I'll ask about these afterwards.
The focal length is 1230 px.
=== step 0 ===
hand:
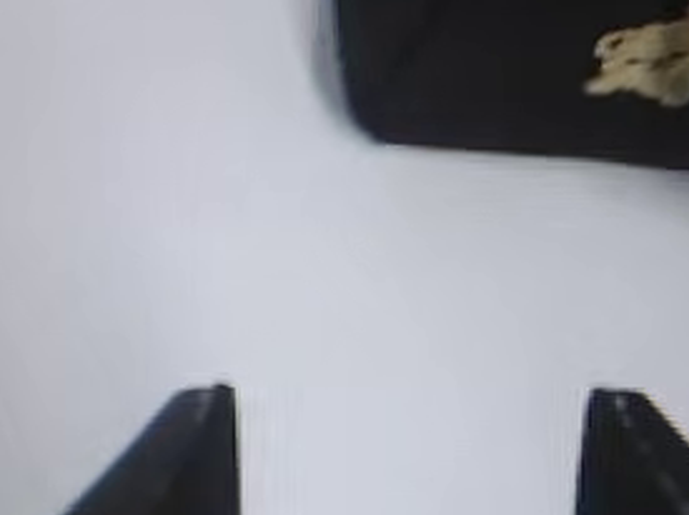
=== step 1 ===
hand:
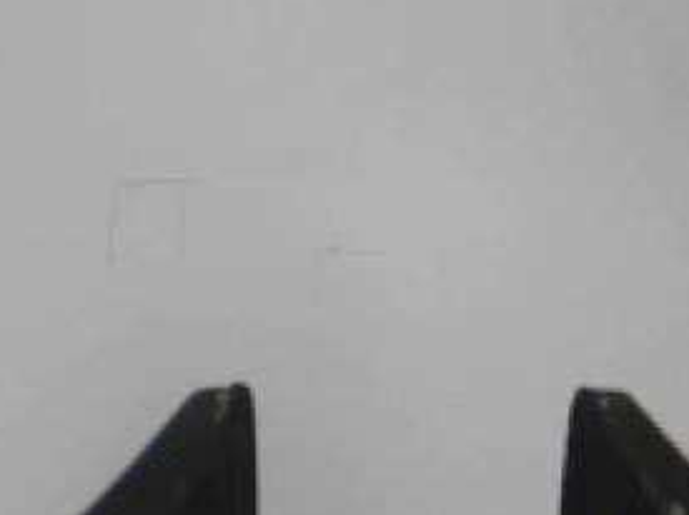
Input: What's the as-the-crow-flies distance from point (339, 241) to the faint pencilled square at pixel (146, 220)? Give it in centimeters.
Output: Straight-line distance, point (339, 241) to the faint pencilled square at pixel (146, 220): 6.9 cm.
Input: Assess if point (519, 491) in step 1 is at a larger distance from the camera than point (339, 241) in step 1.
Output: Nope
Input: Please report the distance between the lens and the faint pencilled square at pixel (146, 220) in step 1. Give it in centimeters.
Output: From the lens, the faint pencilled square at pixel (146, 220) in step 1 is about 43.3 cm away.
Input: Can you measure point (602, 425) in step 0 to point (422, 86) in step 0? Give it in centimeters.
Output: In the real scene, point (602, 425) in step 0 and point (422, 86) in step 0 are separated by 21.5 cm, point to point.
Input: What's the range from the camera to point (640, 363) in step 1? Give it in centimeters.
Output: Point (640, 363) in step 1 is at a depth of 38.4 cm.
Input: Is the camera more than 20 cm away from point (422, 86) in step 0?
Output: Yep
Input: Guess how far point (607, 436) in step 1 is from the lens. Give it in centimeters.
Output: By my estimate, point (607, 436) in step 1 is 10.6 cm from the camera.
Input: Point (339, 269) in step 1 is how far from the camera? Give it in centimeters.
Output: Seen from the camera, point (339, 269) in step 1 lies at a depth of 41.5 cm.
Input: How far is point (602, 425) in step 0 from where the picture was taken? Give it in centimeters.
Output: The range from the camera to point (602, 425) in step 0 is 11.1 cm.
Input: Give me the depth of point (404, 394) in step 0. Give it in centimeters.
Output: The range from the camera to point (404, 394) in step 0 is 33.1 cm.
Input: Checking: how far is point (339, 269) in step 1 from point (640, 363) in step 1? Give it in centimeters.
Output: The distance separating point (339, 269) in step 1 and point (640, 363) in step 1 is roughly 10.3 cm.
